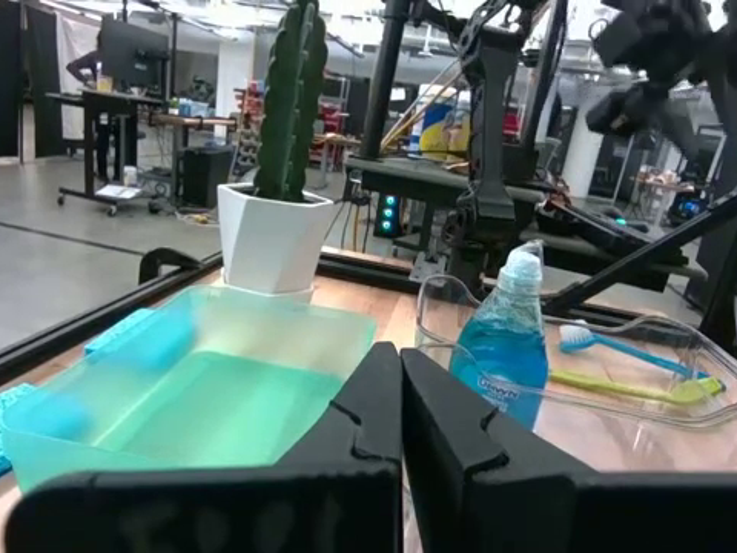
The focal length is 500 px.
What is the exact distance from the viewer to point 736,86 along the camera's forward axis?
43.9 cm

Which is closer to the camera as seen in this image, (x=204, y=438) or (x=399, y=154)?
(x=204, y=438)

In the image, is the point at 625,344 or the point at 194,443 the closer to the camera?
the point at 194,443

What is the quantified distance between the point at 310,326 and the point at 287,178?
19.7 centimetres

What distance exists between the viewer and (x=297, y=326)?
0.498m

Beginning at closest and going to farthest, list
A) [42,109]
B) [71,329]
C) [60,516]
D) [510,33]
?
[60,516] → [71,329] → [510,33] → [42,109]

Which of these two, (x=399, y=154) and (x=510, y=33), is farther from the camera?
(x=399, y=154)

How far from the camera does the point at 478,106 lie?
0.692 m

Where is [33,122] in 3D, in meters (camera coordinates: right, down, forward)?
(-2.944, -1.353, 4.270)

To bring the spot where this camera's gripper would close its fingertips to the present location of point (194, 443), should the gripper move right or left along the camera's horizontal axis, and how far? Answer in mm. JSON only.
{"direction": "left", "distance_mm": 142}

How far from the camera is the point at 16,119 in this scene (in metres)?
4.009

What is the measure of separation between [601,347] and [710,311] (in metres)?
0.191

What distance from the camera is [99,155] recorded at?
3818 mm

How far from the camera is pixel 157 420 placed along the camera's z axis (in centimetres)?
38.8

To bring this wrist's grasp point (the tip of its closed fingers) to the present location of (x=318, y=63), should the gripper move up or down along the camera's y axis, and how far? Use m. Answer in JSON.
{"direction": "up", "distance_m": 0.261}

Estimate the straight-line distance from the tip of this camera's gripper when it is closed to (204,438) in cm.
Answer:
32.2

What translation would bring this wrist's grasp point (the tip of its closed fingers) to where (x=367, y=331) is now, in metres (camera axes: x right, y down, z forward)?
(-0.009, 0.034, 0.381)

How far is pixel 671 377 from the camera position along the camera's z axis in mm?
608

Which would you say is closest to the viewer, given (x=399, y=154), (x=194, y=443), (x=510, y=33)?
(x=194, y=443)

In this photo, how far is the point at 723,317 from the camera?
69.8 centimetres

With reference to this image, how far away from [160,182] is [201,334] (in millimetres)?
4088

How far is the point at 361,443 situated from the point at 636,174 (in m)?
4.192

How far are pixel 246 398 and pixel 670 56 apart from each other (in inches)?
19.80

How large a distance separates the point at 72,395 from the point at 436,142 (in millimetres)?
1098

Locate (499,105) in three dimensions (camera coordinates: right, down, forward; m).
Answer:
(0.179, -0.235, 0.686)

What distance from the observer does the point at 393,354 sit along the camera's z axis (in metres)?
0.100

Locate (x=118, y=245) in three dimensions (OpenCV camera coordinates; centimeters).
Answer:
(-155.6, -19.6, 305.4)
